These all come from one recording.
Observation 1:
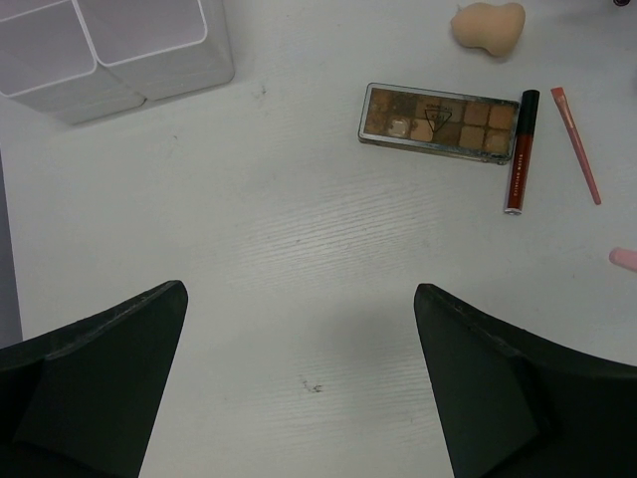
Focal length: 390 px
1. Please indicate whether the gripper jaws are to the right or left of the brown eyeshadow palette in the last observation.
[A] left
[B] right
A
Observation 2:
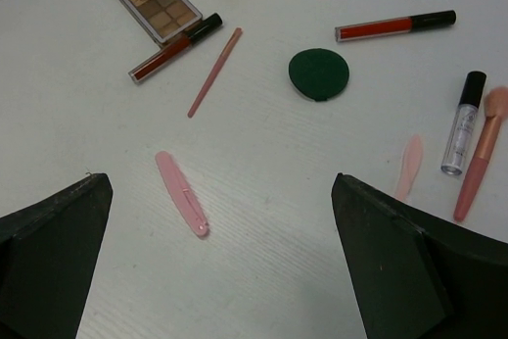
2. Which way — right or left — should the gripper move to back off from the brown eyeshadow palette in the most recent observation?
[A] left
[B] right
B
